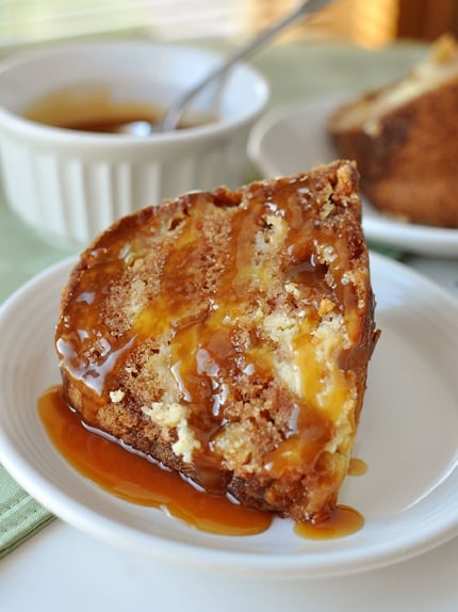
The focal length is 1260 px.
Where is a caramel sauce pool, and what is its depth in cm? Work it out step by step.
Position in the image: (163, 482)
Opposite edges: (42, 421), (348, 533)
Span in the image = √((348 - 42)² + (533 - 421)²) = 326 px
Real span ≈ 9.0 cm
Depth = focal length · real span / span in the image = 1260 · 9.0 / 326 = 34.8 cm
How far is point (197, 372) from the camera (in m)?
0.352
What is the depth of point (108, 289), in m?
0.380
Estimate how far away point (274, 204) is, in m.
0.389
